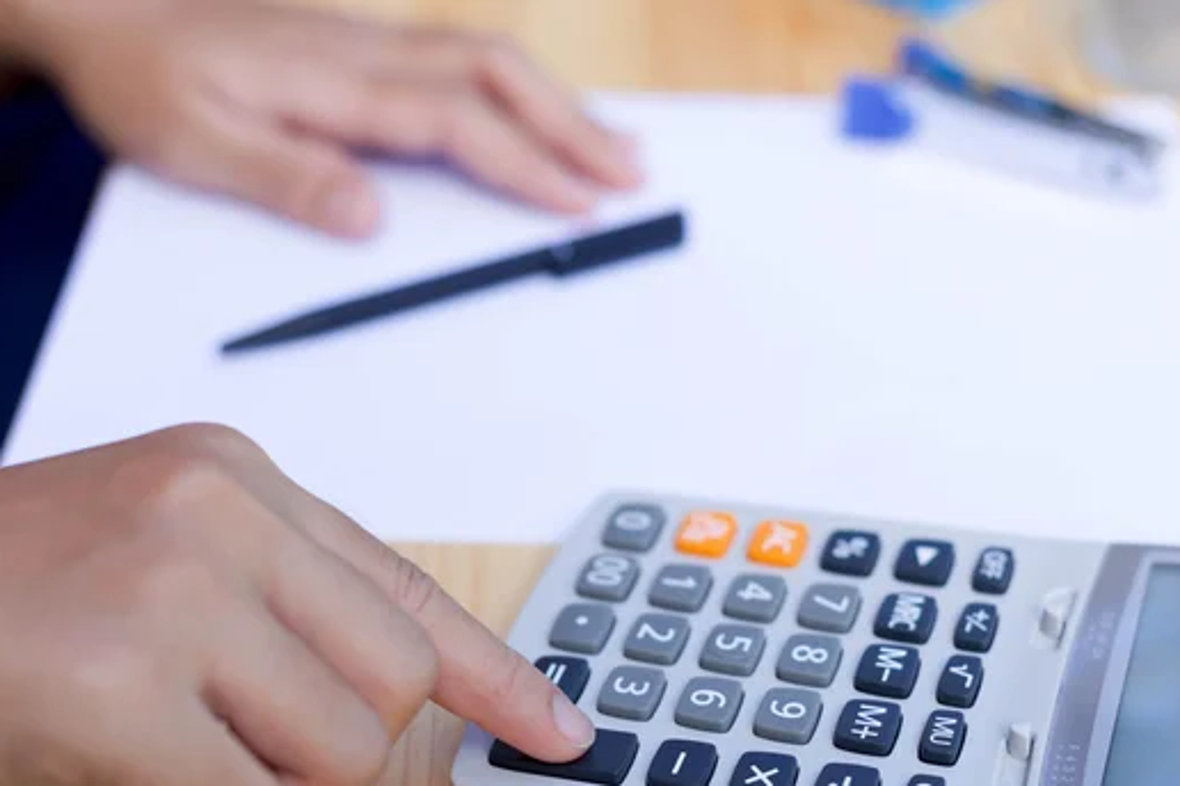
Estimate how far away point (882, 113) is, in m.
0.665
